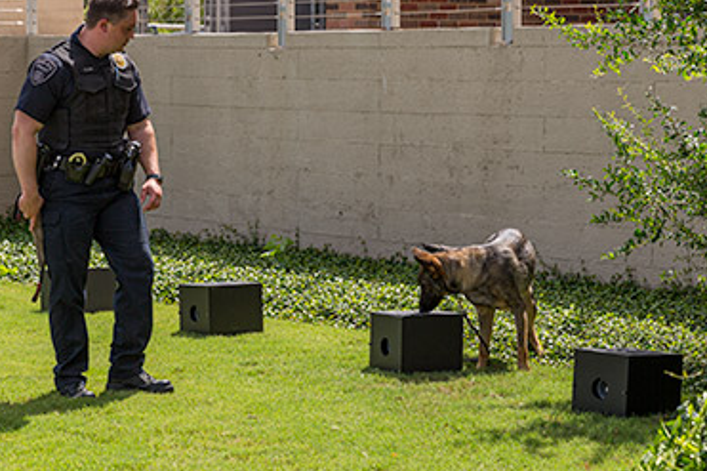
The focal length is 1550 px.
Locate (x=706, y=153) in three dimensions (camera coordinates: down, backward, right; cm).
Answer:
(-40, -764, 174)

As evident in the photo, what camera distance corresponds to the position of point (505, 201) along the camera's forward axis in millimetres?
12206

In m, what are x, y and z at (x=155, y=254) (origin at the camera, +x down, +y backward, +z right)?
(0.17, -13.78, -1.76)

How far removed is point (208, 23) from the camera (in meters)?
15.8

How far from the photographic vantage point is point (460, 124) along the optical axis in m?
12.5

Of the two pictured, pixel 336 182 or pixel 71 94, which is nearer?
pixel 71 94

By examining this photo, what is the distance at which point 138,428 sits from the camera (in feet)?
24.8

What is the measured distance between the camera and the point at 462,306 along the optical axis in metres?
10.2

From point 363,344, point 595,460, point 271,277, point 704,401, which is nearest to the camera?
point 704,401

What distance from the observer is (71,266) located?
833cm

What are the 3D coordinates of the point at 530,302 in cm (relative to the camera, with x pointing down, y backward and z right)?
(39, -899, 103)

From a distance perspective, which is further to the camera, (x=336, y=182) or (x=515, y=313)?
(x=336, y=182)

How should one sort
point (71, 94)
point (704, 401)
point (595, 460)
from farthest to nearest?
1. point (71, 94)
2. point (595, 460)
3. point (704, 401)

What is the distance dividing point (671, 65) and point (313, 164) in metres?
5.95

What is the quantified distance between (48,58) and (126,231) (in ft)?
3.37

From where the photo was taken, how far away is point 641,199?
7799 mm

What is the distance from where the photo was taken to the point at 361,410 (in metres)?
7.89

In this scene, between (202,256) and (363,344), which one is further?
(202,256)

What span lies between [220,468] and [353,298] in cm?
439

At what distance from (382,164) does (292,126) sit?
1.19 meters

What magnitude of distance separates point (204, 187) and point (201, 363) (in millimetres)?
5915

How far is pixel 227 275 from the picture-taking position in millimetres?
12349

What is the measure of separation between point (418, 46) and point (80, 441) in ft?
20.9
